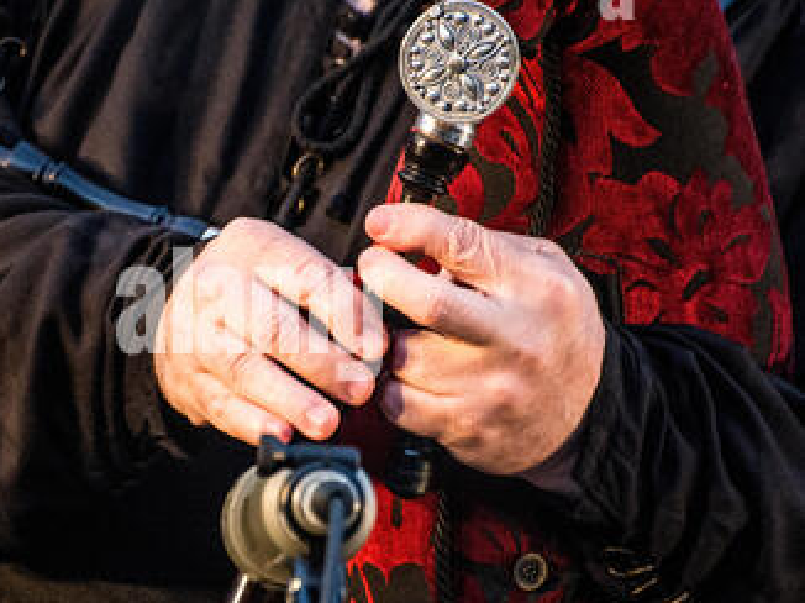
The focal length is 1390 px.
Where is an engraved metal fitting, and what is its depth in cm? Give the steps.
Pixel: (458, 65)
Endpoints: (445, 139), (470, 1)
Size in pixels = √((470 − 445)² + (139 − 1)²) = 140 px
Actual size ≈ 5.9 cm
Depth = focal length × actual size / size in pixels = 1390 × 5.9 / 140 = 58.6 cm
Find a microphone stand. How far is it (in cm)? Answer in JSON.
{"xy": [290, 559], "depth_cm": 51.6}
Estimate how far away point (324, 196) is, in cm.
81.5
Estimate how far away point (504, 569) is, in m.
0.699
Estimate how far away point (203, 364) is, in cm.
61.7
